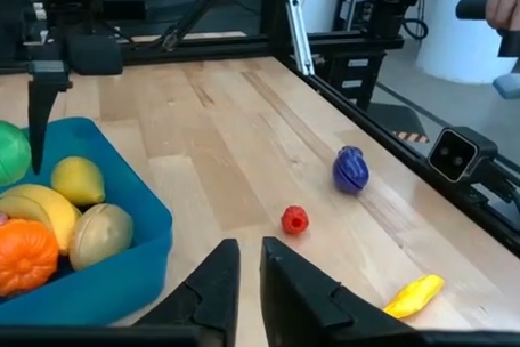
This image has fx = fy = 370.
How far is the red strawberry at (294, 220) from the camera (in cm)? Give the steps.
Real size ~ 2.4 cm
Opposite edges: (294, 206), (294, 234)
Size in the image = 234 - 206 = 28 px
Depth = focal length * real size / size in the image = 370 * 2.4 / 28 = 31.7 cm
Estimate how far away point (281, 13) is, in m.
0.664
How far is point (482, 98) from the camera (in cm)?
287.6
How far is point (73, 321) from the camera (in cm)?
21.8
